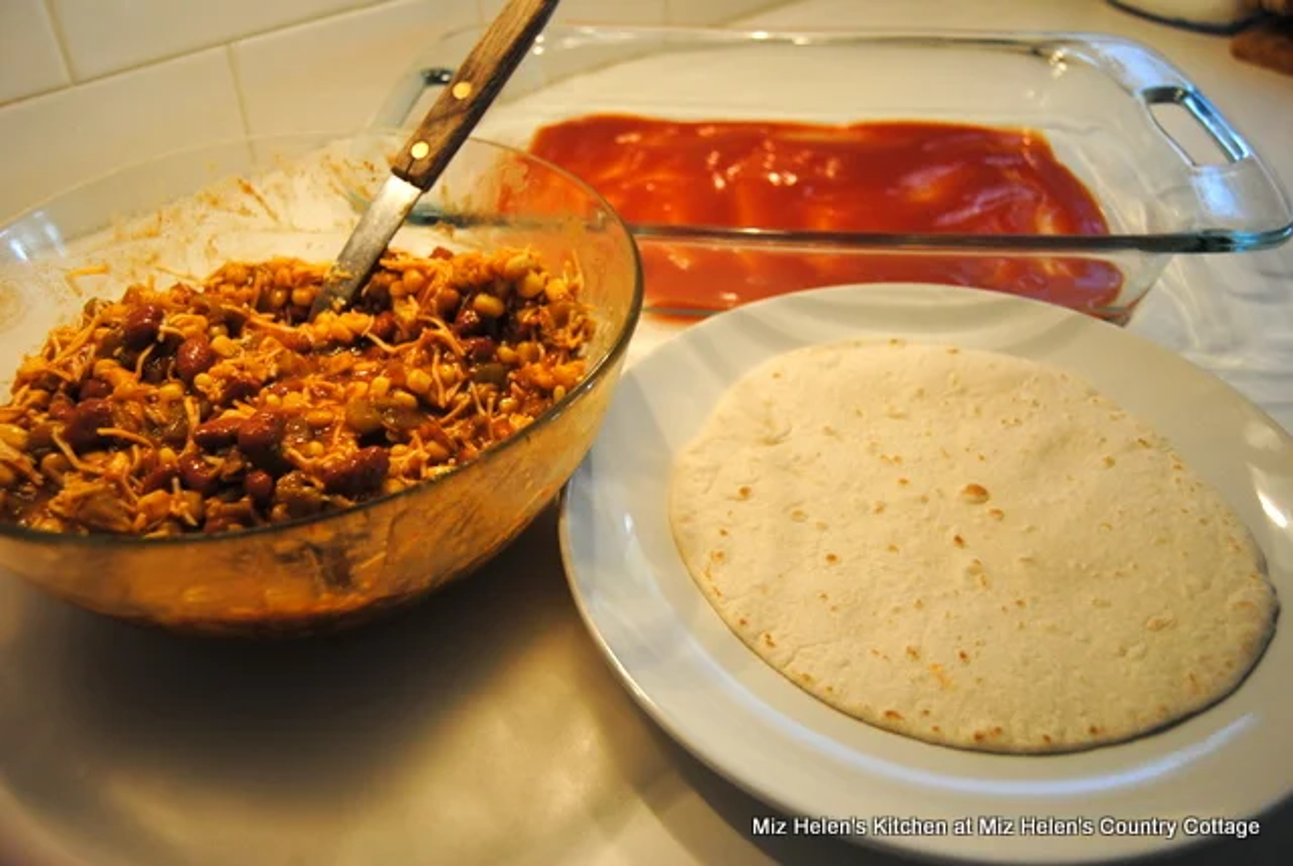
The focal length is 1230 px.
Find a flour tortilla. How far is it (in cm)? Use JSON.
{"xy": [968, 548], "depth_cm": 39.9}
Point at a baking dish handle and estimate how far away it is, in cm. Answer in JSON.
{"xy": [1201, 118], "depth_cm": 53.3}
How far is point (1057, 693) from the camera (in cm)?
35.9
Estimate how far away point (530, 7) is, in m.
0.416
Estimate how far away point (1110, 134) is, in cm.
60.1
